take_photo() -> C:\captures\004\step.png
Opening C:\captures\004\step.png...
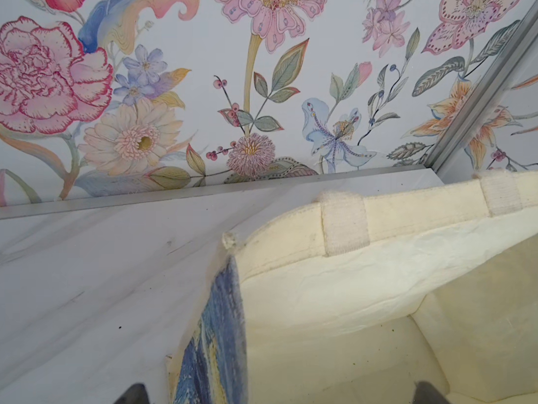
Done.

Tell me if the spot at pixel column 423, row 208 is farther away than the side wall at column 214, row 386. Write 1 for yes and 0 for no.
1
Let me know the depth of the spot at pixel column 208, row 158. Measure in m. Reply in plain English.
It's about 0.544m away.
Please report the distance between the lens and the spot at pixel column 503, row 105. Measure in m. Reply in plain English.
That's 0.647m.
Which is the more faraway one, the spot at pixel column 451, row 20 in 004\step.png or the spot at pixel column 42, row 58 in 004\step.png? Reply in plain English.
The spot at pixel column 451, row 20 in 004\step.png is the farther one.
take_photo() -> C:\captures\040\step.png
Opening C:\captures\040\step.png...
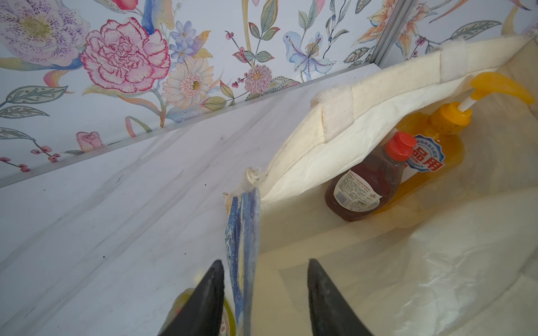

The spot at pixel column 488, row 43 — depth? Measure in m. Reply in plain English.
0.208m, roughly.
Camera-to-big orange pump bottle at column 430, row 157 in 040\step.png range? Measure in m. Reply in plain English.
The big orange pump bottle at column 430, row 157 in 040\step.png sits about 0.238m away.
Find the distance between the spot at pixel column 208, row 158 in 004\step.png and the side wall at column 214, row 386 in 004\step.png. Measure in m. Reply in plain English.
Best guess: 0.434m.
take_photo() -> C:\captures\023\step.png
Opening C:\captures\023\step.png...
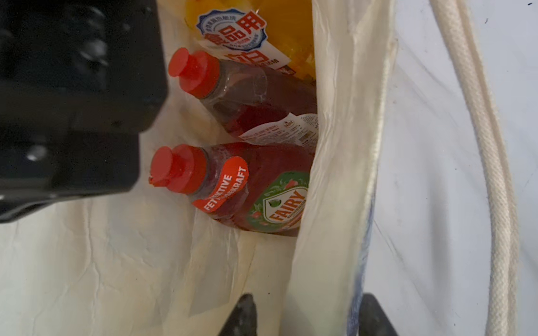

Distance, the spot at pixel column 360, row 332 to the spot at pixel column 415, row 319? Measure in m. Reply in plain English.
My estimate is 0.240m.
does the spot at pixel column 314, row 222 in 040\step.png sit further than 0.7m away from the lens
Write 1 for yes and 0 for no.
0
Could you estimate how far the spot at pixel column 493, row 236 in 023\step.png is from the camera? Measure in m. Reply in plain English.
Roughly 0.082m from the viewpoint.
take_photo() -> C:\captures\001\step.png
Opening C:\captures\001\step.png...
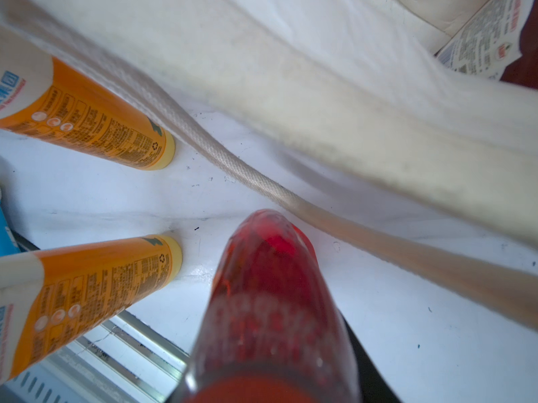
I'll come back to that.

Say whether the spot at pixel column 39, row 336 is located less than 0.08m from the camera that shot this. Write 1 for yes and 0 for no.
0
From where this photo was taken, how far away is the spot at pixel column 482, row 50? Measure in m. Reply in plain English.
I'd estimate 0.144m.
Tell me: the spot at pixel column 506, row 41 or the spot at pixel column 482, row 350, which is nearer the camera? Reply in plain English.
Should be the spot at pixel column 506, row 41.
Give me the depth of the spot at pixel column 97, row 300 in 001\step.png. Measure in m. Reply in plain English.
0.157m.
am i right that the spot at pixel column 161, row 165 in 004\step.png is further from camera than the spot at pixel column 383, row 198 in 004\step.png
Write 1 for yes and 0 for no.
1
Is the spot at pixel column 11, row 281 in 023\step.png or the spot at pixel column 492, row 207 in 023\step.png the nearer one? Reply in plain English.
The spot at pixel column 492, row 207 in 023\step.png is the nearer one.
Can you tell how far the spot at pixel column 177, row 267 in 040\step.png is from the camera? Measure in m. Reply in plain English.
The camera is 0.333m from the spot at pixel column 177, row 267 in 040\step.png.
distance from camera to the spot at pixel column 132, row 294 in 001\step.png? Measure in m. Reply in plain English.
It's about 0.189m away.
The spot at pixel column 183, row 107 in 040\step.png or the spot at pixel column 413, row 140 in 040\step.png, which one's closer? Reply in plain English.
The spot at pixel column 413, row 140 in 040\step.png, I think.
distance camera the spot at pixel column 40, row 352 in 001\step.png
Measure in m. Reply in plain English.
Somewhere near 0.130m.
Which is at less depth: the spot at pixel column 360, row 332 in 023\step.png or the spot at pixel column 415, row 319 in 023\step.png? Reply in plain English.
The spot at pixel column 360, row 332 in 023\step.png sits closer.
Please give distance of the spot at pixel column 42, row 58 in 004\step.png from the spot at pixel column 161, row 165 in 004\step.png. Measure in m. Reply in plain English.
Roughly 0.189m.
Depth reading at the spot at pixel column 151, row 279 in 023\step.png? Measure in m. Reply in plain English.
I'd estimate 0.241m.
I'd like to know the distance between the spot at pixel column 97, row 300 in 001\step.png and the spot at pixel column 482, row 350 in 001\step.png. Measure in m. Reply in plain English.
My estimate is 0.346m.
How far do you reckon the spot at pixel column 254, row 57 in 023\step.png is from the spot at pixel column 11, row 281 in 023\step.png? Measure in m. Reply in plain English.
Somewhere around 0.188m.
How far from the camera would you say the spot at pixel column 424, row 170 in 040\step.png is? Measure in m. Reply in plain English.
0.250m, roughly.
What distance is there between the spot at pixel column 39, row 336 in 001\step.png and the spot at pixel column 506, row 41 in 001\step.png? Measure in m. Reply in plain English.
I'd say 0.310m.
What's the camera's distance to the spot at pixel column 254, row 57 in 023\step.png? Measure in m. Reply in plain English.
It's roughly 0.244m from the lens.
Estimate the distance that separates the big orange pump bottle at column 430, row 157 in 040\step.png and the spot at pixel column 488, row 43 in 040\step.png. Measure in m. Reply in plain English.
I'd say 0.125m.
